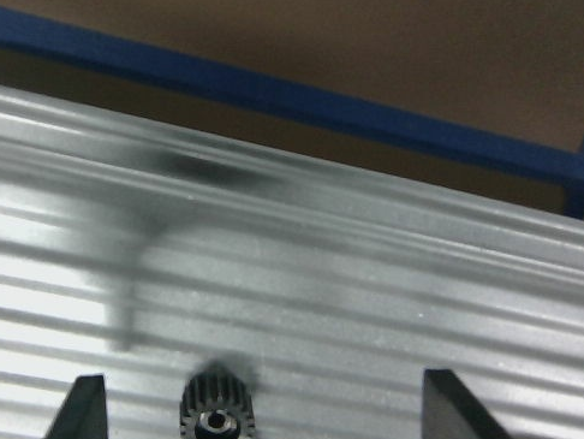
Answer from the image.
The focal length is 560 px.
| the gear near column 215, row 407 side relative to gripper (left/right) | left |
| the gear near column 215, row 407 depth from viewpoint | 15.7 centimetres |
